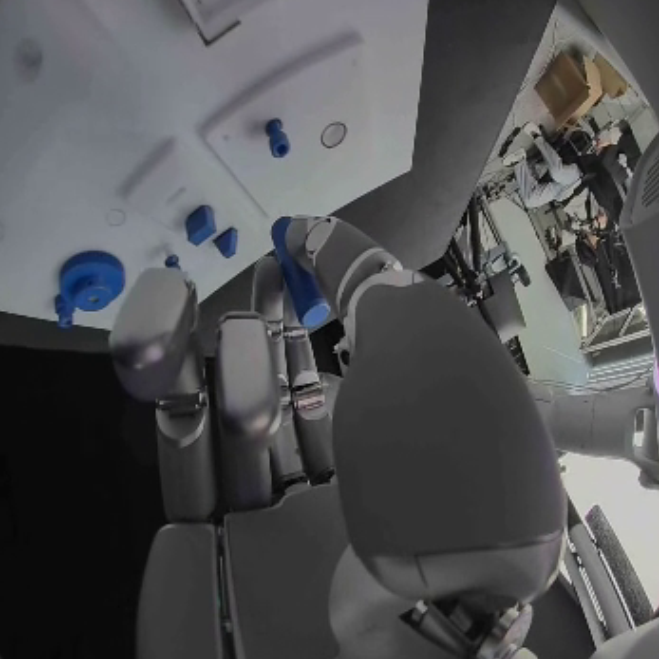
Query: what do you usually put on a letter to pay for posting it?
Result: A postage stamp
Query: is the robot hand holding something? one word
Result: Yes
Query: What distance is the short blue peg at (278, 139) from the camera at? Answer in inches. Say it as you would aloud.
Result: six inches
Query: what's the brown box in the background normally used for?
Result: A cardboard box is normally used for storing or shipping things.
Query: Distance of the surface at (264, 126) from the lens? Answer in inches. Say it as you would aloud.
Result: six inches
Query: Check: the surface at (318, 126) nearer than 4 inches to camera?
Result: no
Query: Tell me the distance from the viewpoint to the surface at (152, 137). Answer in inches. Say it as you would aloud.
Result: five inches
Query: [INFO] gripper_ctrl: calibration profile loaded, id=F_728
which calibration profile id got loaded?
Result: F_728
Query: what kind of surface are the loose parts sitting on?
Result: They're on a flat white tabletop or board.
